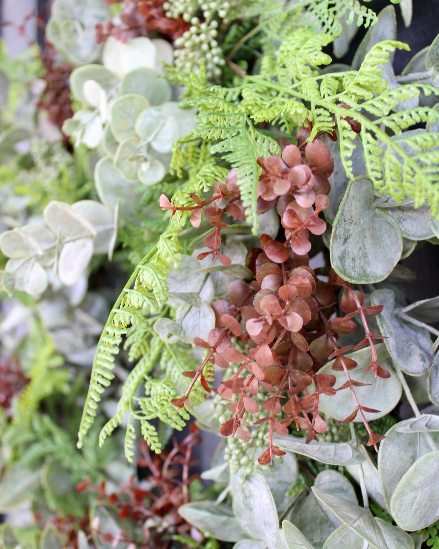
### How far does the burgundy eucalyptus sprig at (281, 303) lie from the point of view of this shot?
31.6 centimeters

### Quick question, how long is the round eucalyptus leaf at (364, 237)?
6.2 centimeters

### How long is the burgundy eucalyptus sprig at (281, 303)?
18.0 centimeters

